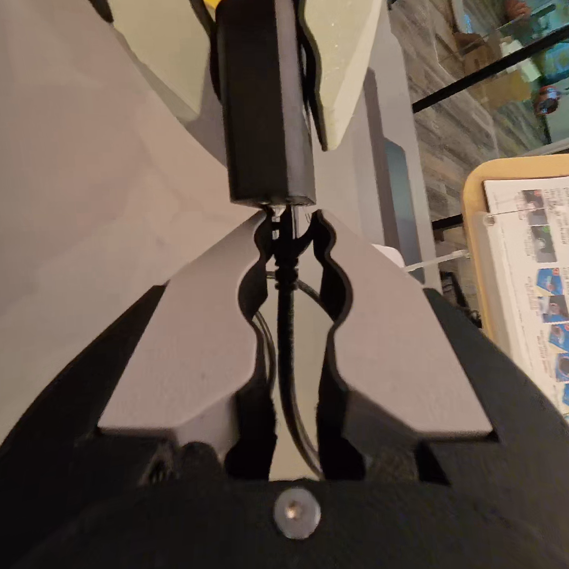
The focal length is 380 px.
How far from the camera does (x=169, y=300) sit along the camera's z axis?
91mm

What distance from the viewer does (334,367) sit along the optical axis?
76 millimetres

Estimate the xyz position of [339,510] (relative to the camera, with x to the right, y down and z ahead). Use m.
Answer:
(0.007, 0.029, 0.053)

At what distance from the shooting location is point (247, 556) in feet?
0.161

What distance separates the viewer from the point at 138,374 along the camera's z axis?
0.244 ft

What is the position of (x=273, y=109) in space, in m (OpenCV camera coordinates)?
(-0.003, -0.045, 0.094)

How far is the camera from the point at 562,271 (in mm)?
397

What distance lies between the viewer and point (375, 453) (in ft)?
0.242

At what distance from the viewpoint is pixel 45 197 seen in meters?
0.265

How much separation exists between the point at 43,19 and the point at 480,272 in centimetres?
44.9

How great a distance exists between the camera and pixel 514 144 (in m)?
4.520

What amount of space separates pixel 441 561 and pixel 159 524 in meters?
0.035

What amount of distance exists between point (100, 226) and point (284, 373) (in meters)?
0.220

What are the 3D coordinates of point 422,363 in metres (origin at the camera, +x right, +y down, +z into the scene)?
(0.027, 0.015, 0.076)

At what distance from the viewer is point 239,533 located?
5.1 cm

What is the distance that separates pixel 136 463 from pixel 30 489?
1.4 centimetres
